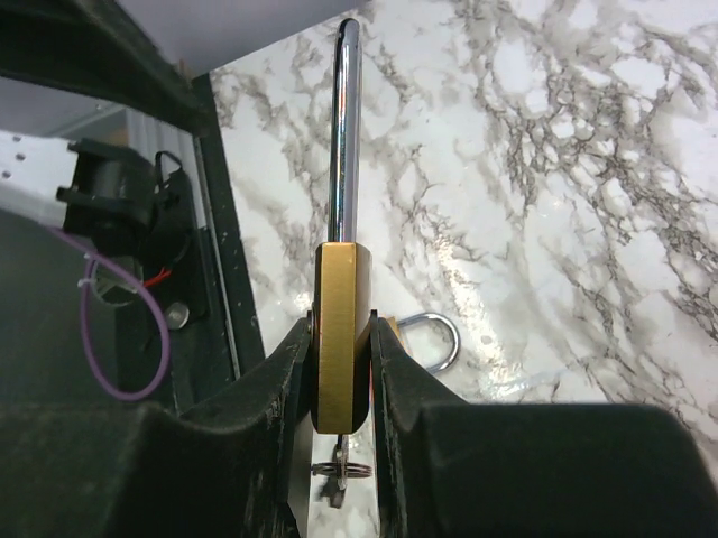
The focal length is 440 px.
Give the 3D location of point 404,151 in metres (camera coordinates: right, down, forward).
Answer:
(0.046, -0.130, 0.480)

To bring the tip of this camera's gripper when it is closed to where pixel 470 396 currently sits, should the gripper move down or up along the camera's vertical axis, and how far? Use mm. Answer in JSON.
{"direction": "down", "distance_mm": 87}

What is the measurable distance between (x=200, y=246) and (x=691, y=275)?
18.97 inches

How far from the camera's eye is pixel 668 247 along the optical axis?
1.253 feet

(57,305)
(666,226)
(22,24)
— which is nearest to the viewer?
(22,24)

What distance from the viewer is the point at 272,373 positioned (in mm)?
97

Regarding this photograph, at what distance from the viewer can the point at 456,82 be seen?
497 millimetres

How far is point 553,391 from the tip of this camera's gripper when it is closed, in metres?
0.282

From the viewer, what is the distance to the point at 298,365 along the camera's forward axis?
108 mm

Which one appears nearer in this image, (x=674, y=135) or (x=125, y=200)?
(x=125, y=200)

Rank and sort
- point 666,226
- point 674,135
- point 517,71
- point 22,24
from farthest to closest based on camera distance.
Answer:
point 517,71 → point 674,135 → point 666,226 → point 22,24

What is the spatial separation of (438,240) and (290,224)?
0.162 meters

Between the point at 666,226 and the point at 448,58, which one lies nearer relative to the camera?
the point at 666,226

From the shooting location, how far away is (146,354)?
461mm

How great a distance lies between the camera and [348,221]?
11.3 centimetres

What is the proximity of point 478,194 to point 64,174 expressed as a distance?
37.4 cm

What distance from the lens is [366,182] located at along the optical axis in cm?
47.8

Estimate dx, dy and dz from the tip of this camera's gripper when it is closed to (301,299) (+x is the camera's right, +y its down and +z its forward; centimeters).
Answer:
(-5.5, 0.9, 29.7)

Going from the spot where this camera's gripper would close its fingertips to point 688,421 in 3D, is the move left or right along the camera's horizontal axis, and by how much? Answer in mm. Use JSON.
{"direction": "right", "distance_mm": 31}

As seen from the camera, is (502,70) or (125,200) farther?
(502,70)

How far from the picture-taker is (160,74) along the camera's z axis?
0.114 m

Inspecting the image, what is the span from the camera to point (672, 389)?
0.344 meters

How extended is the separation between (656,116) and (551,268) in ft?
0.631

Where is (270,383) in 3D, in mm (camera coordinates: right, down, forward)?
(-19, 23, 91)

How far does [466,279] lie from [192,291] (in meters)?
0.289

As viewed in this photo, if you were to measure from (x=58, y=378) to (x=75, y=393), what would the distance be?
0.032 m

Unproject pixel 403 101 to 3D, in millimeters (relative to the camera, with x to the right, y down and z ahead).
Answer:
(48, -196, 505)
